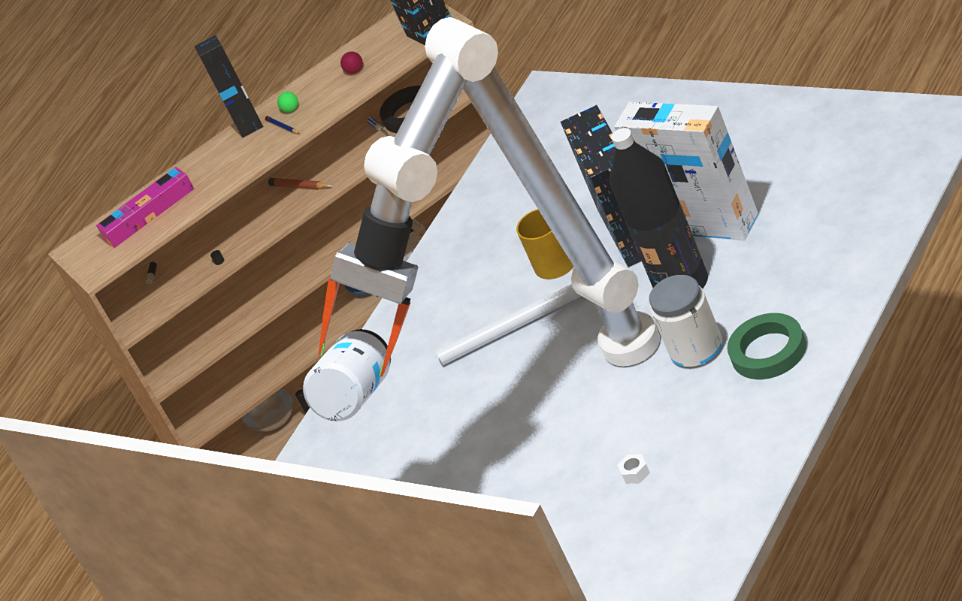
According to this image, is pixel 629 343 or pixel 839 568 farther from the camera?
pixel 839 568

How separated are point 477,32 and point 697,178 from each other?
0.623 meters

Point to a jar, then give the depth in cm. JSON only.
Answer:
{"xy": [346, 375], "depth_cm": 381.9}

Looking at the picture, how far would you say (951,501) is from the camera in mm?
4993

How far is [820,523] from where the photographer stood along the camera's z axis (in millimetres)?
5063

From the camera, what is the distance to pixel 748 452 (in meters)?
3.989

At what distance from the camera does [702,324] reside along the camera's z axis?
410.8cm

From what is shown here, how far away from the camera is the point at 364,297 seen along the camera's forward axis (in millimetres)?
5497

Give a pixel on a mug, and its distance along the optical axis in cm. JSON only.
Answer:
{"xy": [543, 247], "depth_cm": 437.1}

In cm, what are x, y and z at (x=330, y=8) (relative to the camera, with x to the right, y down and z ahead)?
(-37.5, -72.6, 685.8)

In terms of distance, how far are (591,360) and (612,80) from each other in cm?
68.7

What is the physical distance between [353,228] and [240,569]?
1.736m

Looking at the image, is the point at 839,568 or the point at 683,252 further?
the point at 839,568

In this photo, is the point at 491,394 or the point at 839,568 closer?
the point at 491,394

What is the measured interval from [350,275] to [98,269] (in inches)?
54.64

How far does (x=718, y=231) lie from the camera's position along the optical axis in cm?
433.8

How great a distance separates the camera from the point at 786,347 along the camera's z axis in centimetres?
408.4

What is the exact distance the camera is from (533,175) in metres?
3.950

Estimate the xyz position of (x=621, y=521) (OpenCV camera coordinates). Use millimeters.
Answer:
(202, 319, 3976)
